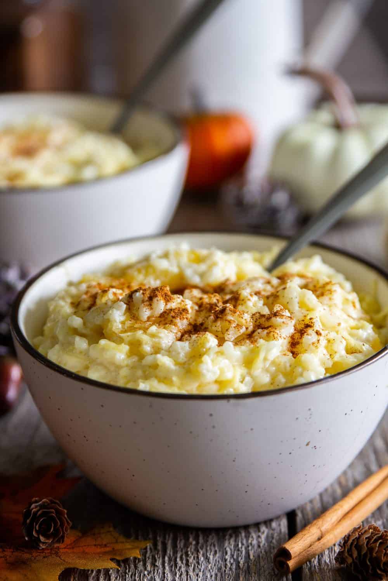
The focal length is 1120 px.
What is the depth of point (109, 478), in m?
0.484
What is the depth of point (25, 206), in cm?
59.9
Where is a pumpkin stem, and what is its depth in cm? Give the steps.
Position in the image: (334, 93)
Edges: (307, 64), (358, 124)
Span in the image = √((358 − 307)² + (124 − 64)²) = 79 px
True span ≈ 5.2 cm
Distance from the camera = focal length × true span / span in the image = 1120 × 5.2 / 79 = 73.7 cm
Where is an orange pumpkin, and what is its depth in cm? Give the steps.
Position in the image: (216, 147)
Edges: (196, 189), (233, 112)
Span in the image = √((233 − 196)² + (189 − 112)²) = 85 px
True span ≈ 5.8 cm
Distance from the camera = focal length × true span / span in the image = 1120 × 5.8 / 85 = 76.4 cm
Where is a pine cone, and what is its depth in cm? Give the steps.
Position in the image: (45, 523)
Edges: (40, 498), (50, 546)
Span in the image = √((50 − 40)² + (546 − 498)²) = 49 px
True span ≈ 2.1 cm
Distance from the camera = focal length × true span / span in the image = 1120 × 2.1 / 49 = 48.0 cm
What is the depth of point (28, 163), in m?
0.633
